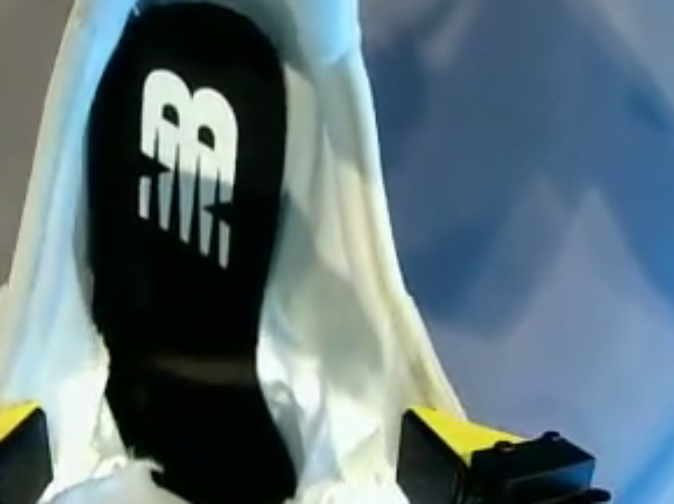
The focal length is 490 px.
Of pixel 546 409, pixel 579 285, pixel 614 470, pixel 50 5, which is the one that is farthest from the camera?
pixel 614 470

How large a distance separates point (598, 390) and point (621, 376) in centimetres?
2.5

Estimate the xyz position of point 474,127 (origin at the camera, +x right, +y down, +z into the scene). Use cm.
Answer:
(6.3, -5.4, 20.9)

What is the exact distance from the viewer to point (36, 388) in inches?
3.77

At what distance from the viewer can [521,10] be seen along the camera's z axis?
0.20 meters

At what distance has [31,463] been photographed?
0.269 feet

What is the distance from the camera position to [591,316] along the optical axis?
26.7cm

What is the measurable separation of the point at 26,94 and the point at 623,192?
0.30 m

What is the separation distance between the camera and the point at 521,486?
71 millimetres

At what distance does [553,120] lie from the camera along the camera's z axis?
22.3 centimetres

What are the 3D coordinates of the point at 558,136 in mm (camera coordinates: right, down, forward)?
(114, -55, 226)

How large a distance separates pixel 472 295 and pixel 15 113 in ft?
0.70

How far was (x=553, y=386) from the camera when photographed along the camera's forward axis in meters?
0.27

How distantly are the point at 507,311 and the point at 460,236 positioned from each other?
0.05 meters

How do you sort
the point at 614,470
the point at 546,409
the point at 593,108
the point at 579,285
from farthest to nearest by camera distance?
the point at 614,470, the point at 546,409, the point at 579,285, the point at 593,108

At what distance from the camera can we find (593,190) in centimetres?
24.2

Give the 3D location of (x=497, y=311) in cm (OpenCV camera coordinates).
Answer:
(8.3, 3.0, 24.1)

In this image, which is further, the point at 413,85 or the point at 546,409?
the point at 546,409

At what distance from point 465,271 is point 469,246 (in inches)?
0.48

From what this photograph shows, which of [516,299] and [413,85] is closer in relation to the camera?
[413,85]

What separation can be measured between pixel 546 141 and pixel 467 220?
6.0 cm

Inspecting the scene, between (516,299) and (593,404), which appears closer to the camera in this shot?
(516,299)

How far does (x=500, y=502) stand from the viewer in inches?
2.78
